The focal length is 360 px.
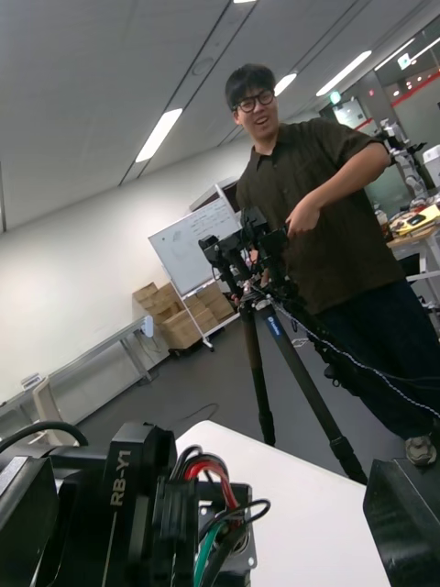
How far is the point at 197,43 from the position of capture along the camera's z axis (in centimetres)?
331.9

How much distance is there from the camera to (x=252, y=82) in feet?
3.846

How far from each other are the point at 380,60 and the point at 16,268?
19.705 feet

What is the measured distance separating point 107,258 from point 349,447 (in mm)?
4705

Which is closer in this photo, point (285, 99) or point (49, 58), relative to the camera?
point (49, 58)

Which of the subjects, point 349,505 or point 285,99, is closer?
point 349,505

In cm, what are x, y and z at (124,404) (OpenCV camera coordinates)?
(-116.0, 141.3, 460.0)

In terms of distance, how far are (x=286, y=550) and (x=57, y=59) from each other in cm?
325.7

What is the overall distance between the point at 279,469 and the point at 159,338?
4682mm

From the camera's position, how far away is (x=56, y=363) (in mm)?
4646

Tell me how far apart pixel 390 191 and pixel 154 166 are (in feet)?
11.216

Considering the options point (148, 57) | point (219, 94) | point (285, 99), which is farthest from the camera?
point (285, 99)

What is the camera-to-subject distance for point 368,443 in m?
1.808

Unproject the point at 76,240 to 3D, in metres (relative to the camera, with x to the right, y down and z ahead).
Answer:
(-1.933, -0.751, 5.024)

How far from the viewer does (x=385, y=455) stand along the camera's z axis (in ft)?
5.509

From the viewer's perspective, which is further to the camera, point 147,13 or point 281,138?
point 147,13

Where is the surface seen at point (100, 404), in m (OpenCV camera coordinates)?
(-1.545, 1.479, 4.847)

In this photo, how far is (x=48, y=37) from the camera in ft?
7.967

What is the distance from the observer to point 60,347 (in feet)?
15.395

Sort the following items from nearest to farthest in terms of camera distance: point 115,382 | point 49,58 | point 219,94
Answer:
point 49,58, point 219,94, point 115,382

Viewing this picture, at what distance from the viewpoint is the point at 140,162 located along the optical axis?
5134mm

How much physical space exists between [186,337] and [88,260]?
1746 mm

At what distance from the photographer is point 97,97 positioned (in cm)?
329.7
